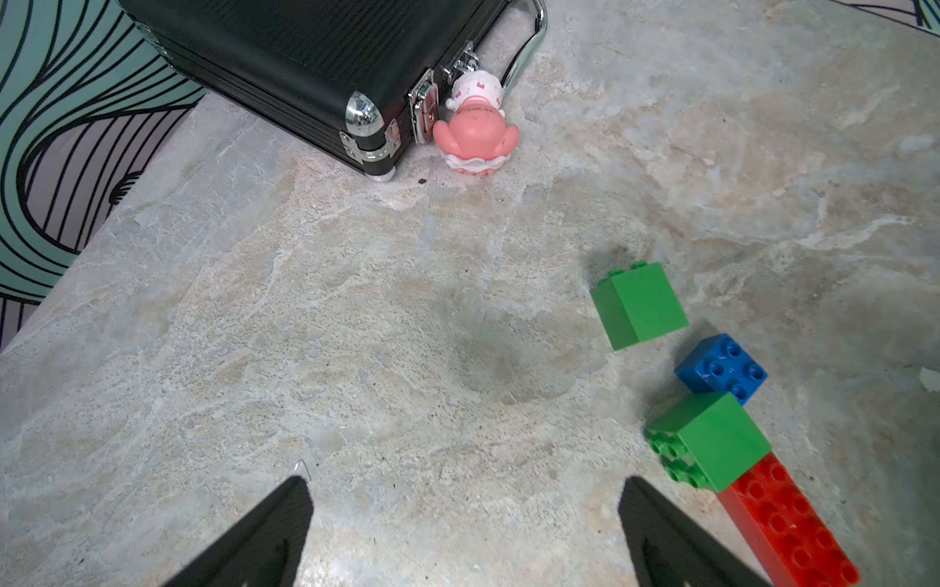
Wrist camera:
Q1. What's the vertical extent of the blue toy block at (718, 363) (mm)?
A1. 22 millimeters

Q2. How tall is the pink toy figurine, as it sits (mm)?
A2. 38 millimeters

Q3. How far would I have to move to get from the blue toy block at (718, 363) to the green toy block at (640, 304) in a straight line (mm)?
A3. 56 millimeters

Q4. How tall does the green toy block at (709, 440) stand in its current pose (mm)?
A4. 29 millimeters

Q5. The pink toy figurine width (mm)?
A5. 49 millimeters

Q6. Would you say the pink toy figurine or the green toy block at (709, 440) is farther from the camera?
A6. the pink toy figurine

